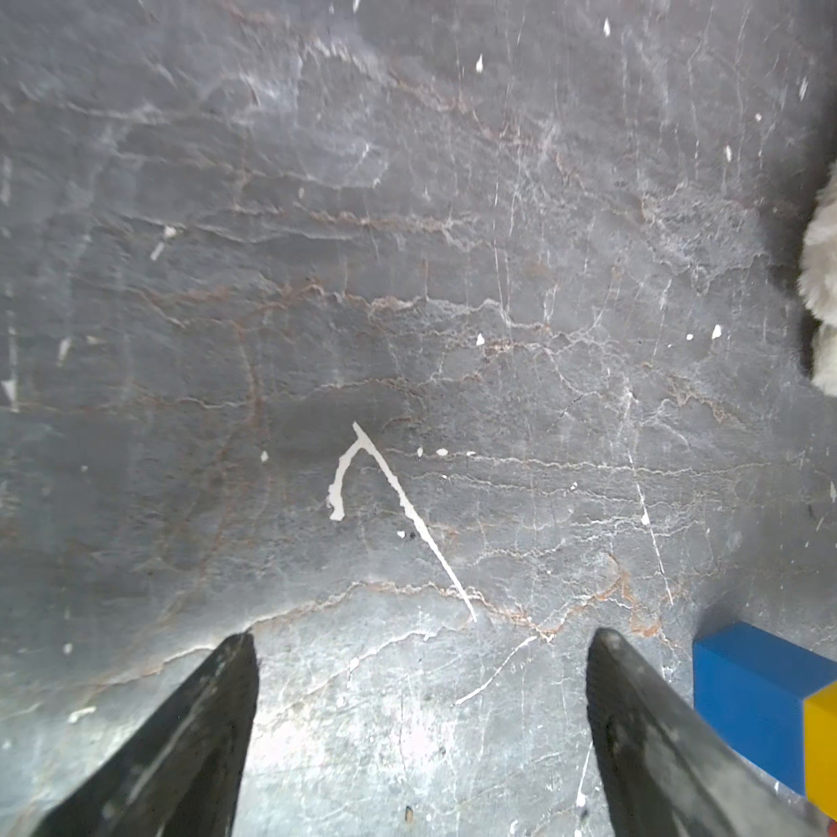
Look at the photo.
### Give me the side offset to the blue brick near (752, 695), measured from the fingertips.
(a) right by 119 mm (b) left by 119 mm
(a)

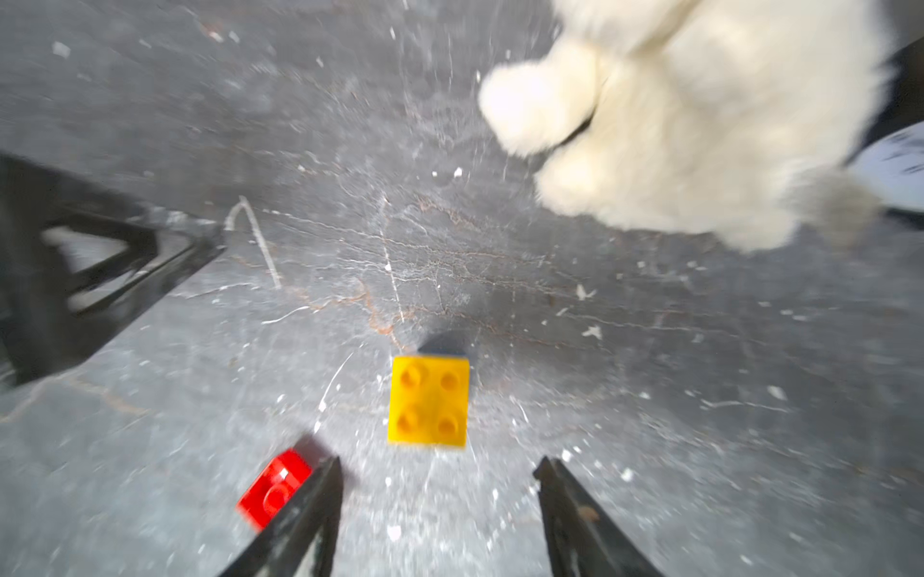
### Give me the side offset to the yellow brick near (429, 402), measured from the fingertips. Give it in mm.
left by 7 mm

